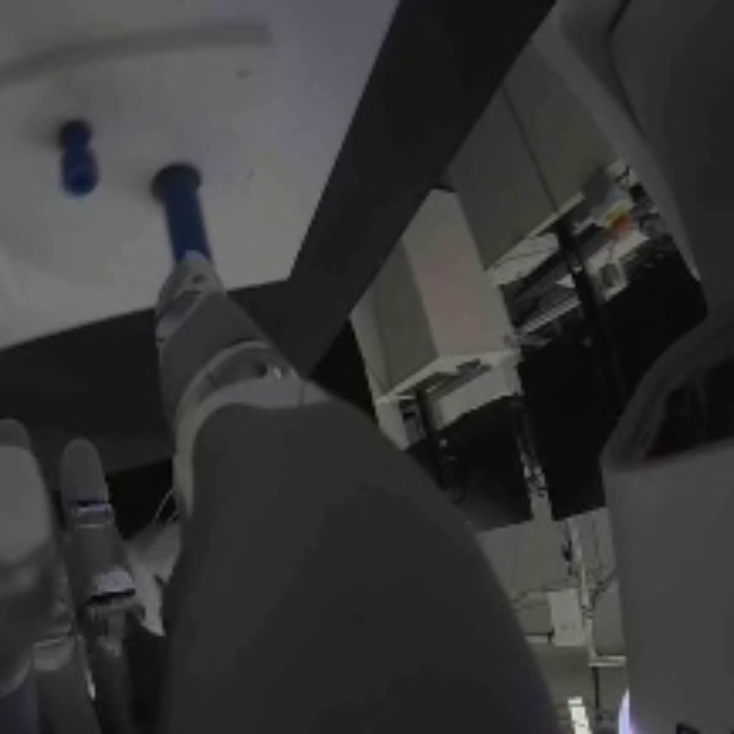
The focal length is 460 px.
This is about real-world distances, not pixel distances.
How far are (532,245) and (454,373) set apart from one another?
732 millimetres

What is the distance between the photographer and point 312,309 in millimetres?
379

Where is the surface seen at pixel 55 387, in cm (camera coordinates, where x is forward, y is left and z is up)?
(29.1, 23.2, -0.3)

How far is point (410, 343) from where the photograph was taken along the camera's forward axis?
1.577m

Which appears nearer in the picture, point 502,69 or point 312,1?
point 312,1

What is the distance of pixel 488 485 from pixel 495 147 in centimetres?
95.5

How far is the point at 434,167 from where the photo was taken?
27.7cm

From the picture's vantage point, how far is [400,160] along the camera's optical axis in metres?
0.258

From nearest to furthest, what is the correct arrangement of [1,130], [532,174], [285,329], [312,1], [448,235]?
[1,130] < [312,1] < [285,329] < [532,174] < [448,235]

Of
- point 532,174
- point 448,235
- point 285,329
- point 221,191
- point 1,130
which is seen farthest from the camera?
point 448,235

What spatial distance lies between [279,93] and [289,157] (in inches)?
1.49

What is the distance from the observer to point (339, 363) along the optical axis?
1553mm

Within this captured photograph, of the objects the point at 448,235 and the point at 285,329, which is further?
the point at 448,235

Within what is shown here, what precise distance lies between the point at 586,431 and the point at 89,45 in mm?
1213

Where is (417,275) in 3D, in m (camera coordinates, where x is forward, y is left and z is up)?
(1.534, -0.170, 0.237)

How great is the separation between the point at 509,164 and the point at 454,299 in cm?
55.6

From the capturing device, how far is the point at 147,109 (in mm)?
146

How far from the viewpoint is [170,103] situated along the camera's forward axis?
0.149 meters

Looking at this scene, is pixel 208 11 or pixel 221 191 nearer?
pixel 208 11

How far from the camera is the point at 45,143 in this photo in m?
0.131

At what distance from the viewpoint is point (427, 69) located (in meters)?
0.205

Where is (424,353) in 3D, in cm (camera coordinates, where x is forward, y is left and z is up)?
(155.4, -19.0, 3.8)

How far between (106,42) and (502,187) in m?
1.128
